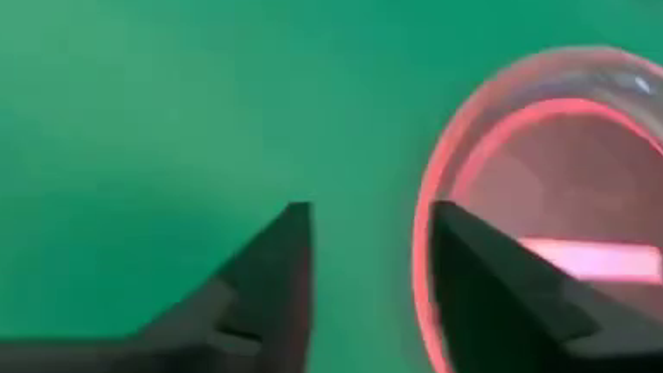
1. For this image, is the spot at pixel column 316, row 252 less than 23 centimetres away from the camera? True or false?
true
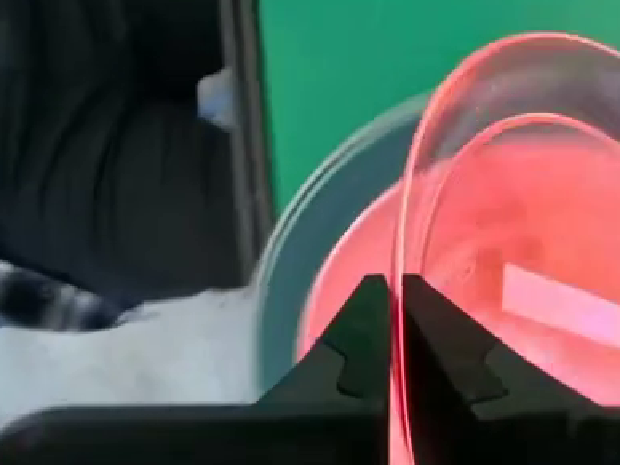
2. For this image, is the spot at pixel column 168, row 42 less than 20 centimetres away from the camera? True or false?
false
